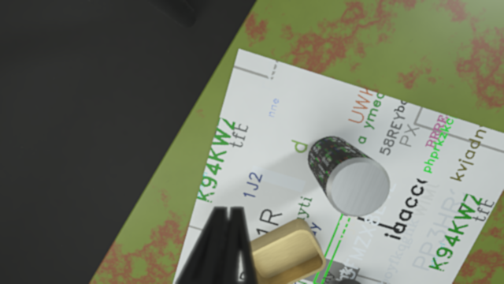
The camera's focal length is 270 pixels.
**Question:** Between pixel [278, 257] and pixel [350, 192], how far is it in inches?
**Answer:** 8.3 inches

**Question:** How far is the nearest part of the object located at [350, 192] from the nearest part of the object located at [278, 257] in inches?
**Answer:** 2.9 inches

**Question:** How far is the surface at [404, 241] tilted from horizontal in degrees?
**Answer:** 0°

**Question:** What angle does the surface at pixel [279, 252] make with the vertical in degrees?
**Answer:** 90°

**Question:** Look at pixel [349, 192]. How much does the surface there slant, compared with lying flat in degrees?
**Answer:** 0°

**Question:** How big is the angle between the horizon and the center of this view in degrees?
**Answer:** 78°

